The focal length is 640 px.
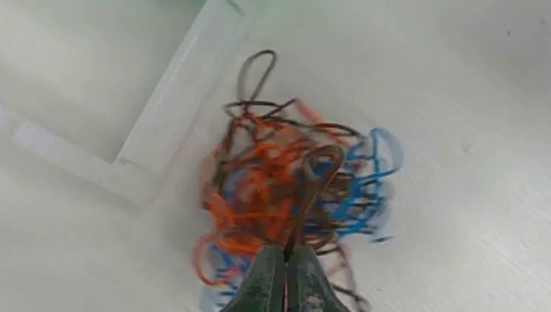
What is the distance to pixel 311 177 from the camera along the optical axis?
32.5 cm

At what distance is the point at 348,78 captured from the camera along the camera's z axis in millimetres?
348

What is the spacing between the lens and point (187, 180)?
338 millimetres

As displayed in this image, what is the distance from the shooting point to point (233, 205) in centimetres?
32.9

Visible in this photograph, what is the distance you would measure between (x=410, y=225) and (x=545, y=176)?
8.0 cm

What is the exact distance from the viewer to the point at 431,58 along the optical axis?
13.80 inches

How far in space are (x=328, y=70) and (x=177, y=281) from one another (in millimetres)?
137

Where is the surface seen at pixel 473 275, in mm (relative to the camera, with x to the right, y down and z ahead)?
(105, 64, 336)

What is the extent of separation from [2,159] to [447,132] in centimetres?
23.5

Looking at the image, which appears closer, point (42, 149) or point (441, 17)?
point (42, 149)

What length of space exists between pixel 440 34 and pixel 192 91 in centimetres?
14.1

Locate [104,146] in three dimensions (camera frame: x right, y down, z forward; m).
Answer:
(-0.089, -0.005, 0.338)

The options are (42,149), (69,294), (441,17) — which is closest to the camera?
(42,149)

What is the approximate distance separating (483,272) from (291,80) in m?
0.145

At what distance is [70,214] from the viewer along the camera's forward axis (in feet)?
1.095

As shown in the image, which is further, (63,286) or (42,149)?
(63,286)

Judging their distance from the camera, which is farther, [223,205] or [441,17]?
[441,17]

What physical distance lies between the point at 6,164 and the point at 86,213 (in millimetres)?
49

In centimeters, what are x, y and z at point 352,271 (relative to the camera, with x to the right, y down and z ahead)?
(4.1, 6.0, 33.4)

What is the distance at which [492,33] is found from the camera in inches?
13.92

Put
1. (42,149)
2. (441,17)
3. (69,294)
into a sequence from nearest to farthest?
(42,149), (69,294), (441,17)

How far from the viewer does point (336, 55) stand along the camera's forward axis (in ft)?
1.145

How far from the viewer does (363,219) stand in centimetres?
33.6
